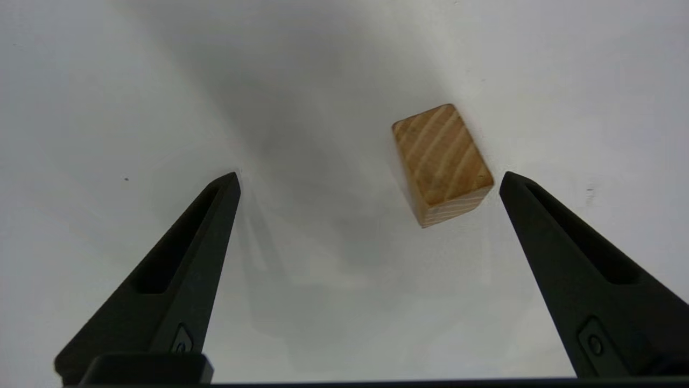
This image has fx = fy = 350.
[request] Please tell me the depth of the wedge near (x=441, y=165) as seen from the camera.
A: 8.6 cm B: 4.1 cm C: 12.3 cm D: 5.9 cm
[reply] C: 12.3 cm
[request] From the camera's point of view, which is nearer: point (x=139, y=305) or point (x=392, y=351)?
A: point (x=139, y=305) B: point (x=392, y=351)
[reply] A: point (x=139, y=305)
[request] Is point (x=501, y=52) less than 5 cm out from the lens?
A: Yes B: No
[reply] B: No
[request] For this image, determine the depth of point (x=390, y=271).
A: 22.6 cm B: 32.0 cm C: 45.3 cm D: 15.9 cm
[reply] D: 15.9 cm
[request] distance camera point (x=653, y=304)
A: 7.0 cm B: 2.3 cm C: 12.2 cm D: 4.0 cm
[reply] A: 7.0 cm
[request] From the camera, how far is point (x=10, y=177)?
A: 12.0 cm B: 20.8 cm
[reply] A: 12.0 cm
